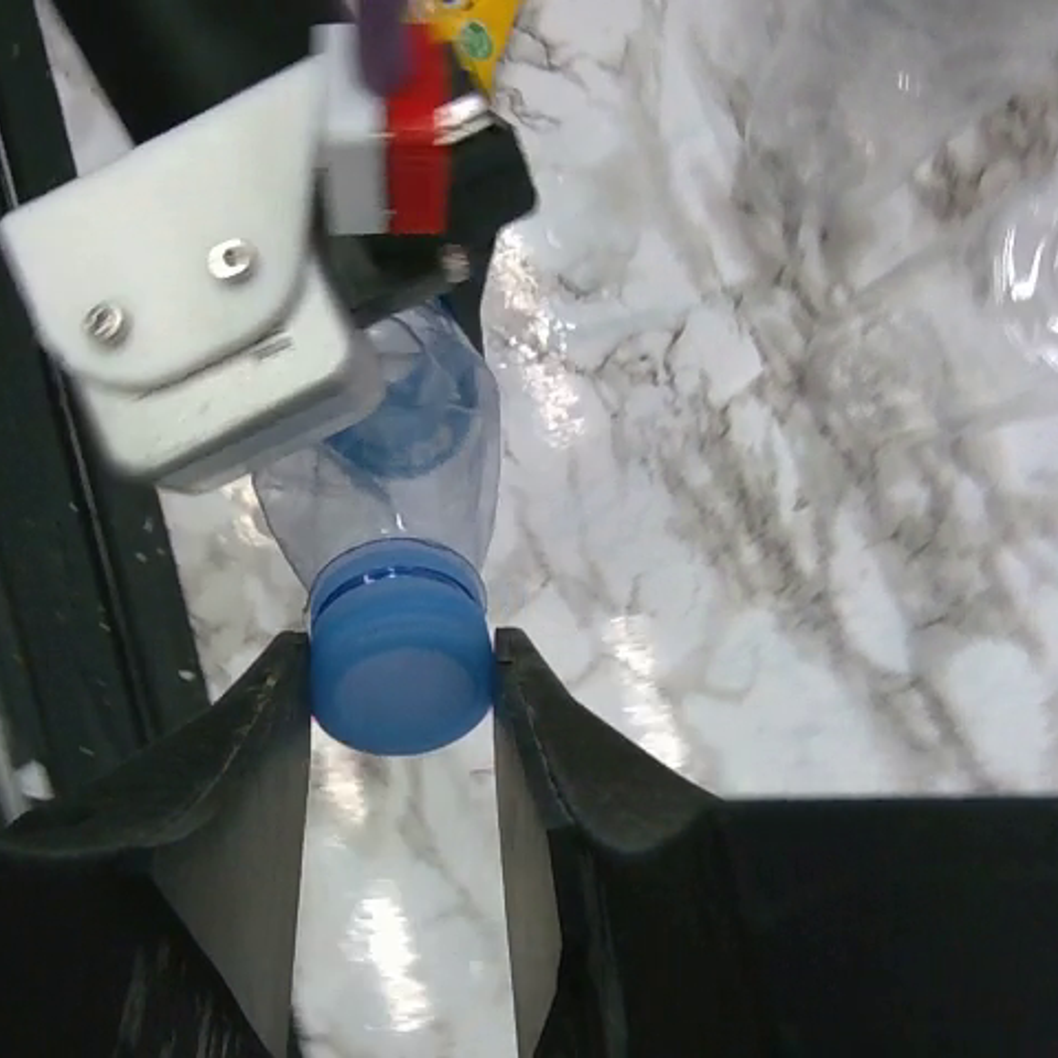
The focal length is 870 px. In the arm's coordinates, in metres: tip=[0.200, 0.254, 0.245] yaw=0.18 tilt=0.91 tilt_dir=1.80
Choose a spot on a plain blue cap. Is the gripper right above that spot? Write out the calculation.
Plain blue cap: pixel (402, 649)
Spot straight below the gripper: (404, 647)
Gap right in the image ≈ 0.001 m
Gap up in the image ≈ 0.001 m
Image right, in the arm's axes = (cos(yaw), sin(yaw)) = (cos(0.18), sin(0.18)) = (0.984, 0.179)
Image up, in the arm's axes = (-sin(yaw), cos(yaw)) = (-0.179, 0.984)
Move = gap right * image right + gap up * image up = 0.001 * (0.984, 0.179) + 0.001 * (-0.179, 0.984) = (0.001, 0.001) m
Goal = tip + move = (0.200, 0.254) + (0.001, 0.001) = (0.201, 0.255) m
Distance to move = sqrt(0.001^2 + 0.001^2) = 0.001 m
Lined up (within 0.02 m)? 0.001 < 0.02, so yes
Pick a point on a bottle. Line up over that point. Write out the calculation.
Bottle: pixel (970, 318)
Spot straight below the gripper: (404, 647)
Gap right in the image ≈ 0.222 m
Gap up in the image ≈ 0.119 m
Image right, in the arm's axes = (cos(yaw), sin(yaw)) = (cos(0.18), sin(0.18)) = (0.984, 0.179)
Image up, in the arm's axes = (-sin(yaw), cos(yaw)) = (-0.179, 0.984)
Move = gap right * image right + gap up * image up = 0.222 * (0.984, 0.179) + 0.119 * (-0.179, 0.984) = (0.197, 0.157) m
Goal = tip + move = (0.200, 0.254) + (0.197, 0.157) = (0.397, 0.411) m
Distance to move = sqrt(0.197^2 + 0.157^2) = 0.252 m
Lined up to begin with (within 0.02 m)? 0.252 >= 0.02, so no
